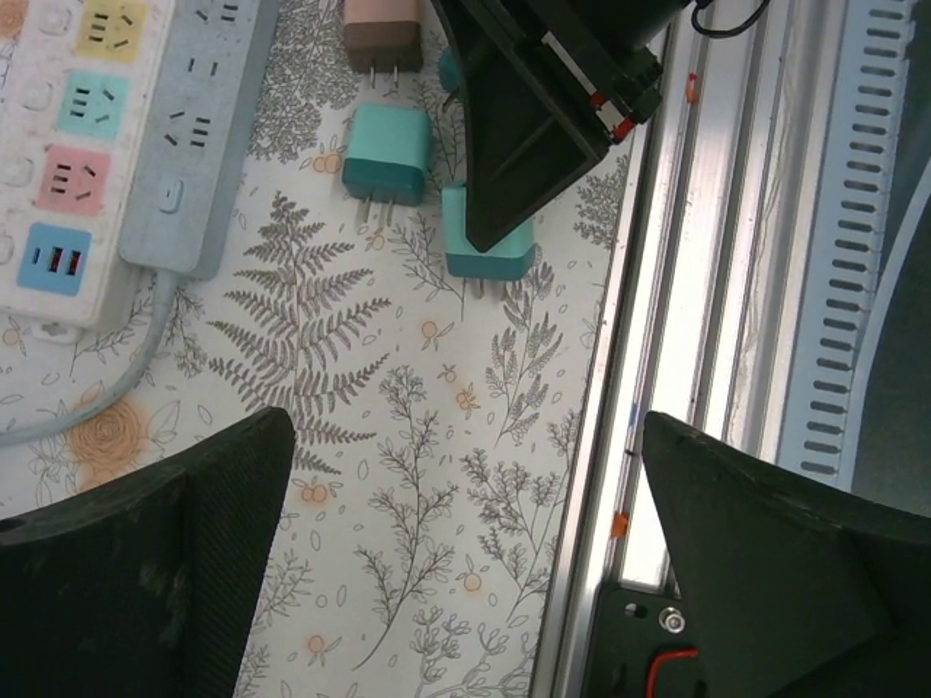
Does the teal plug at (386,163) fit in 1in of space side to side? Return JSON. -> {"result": false}
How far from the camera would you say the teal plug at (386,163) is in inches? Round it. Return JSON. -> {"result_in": 12}
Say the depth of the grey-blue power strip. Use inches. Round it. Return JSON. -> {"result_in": 12}
